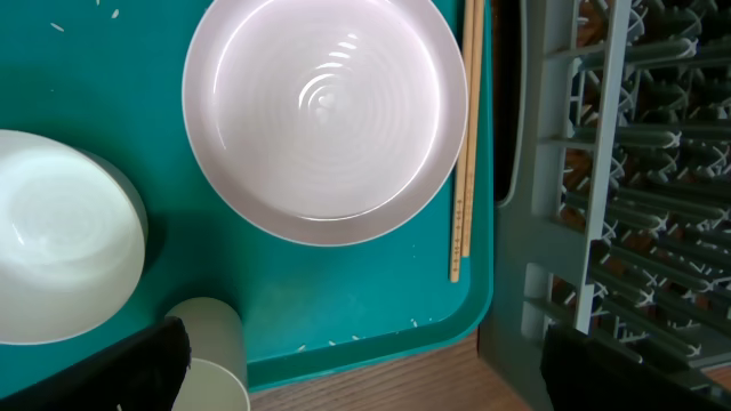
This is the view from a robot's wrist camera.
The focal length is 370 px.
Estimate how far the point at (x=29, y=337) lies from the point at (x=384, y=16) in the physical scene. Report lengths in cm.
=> About 28.9 centimetres.
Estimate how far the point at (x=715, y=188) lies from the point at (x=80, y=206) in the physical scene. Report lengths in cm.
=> About 47.9 centimetres.
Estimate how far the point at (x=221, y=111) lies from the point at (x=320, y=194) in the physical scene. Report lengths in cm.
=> About 8.6 centimetres.
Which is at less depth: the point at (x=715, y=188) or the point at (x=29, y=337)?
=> The point at (x=29, y=337).
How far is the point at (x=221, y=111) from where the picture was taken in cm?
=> About 23.8 centimetres.
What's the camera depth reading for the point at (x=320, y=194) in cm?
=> About 27.0 centimetres.
